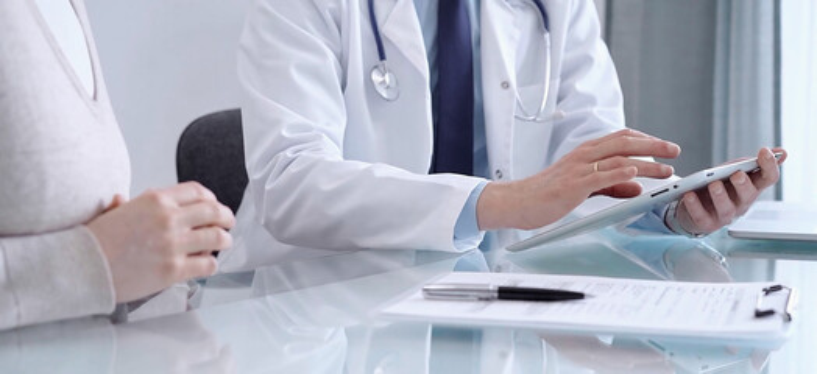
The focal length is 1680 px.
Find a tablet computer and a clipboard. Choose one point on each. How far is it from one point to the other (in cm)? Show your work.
Tablet computer: pixel (636, 204), depth ≈ 149.5 cm
Clipboard: pixel (621, 307), depth ≈ 123.1 cm
Gap across the image ≈ 8.7 cm
Depth gap = 149.5 - 123.1 = 26.4 cm
Straight-line distance = √(gap across the image² + depth gap²) = √(8.7² + 26.4²) = 27.8 cm
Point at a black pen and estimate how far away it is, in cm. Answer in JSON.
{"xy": [496, 293], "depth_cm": 125.8}
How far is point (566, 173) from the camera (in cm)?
154.7
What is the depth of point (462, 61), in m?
1.912
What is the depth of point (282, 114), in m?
1.756
